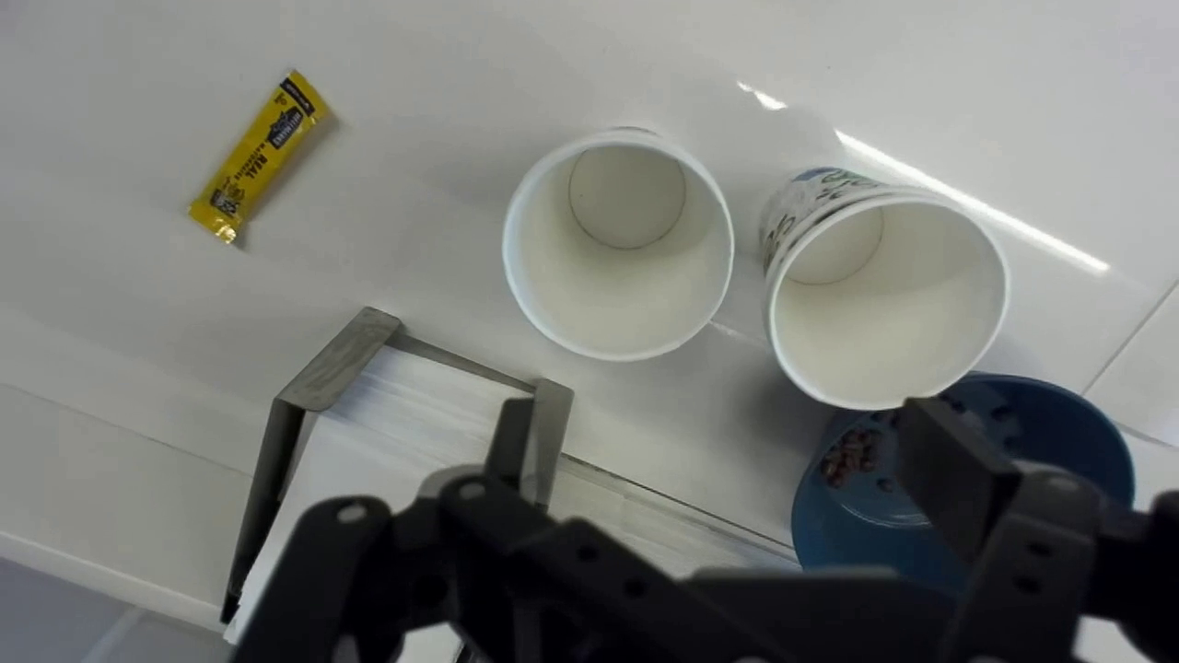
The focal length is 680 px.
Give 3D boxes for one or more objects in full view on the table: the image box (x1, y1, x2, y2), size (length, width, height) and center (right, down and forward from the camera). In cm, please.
1. white paper cup: [502, 128, 734, 361], [9.0, 6.9, 12.1], [1.7, -4.7, 31.5] cm

